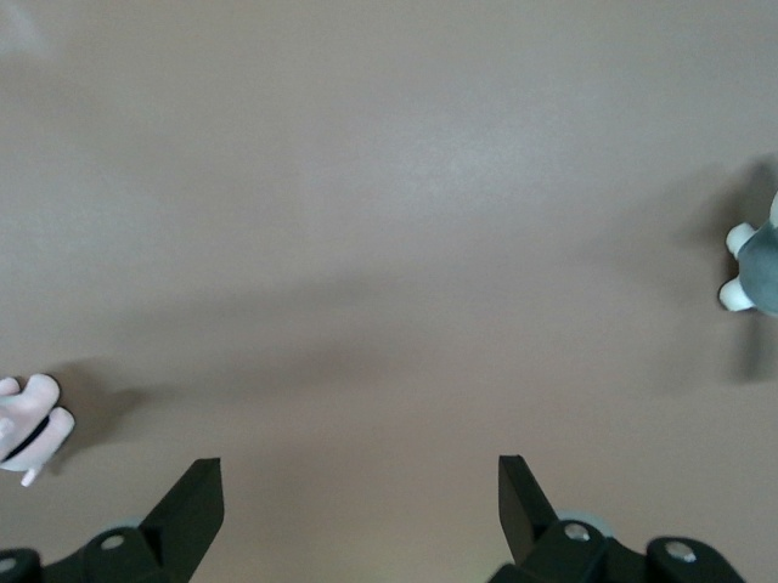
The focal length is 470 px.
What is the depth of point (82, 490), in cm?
65.7
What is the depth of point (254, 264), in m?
0.608
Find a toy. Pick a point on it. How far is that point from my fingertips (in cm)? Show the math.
Where the fingertips would meet: at (360, 464), depth ≈ 16.4 cm
Toy: at (37, 425), depth ≈ 58.7 cm
Ahead = object depth - fingertip depth = 58.7 - 16.4 = 42.3 cm
Right of the fingertips ≈ -43.7 cm
Down from the fingertips ≈ 10.7 cm
Total distance = √(ahead² + right² + down²) = √(42.3² + (-43.7)² + 10.7²) = 61.8 cm
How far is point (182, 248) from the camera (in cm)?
60.5
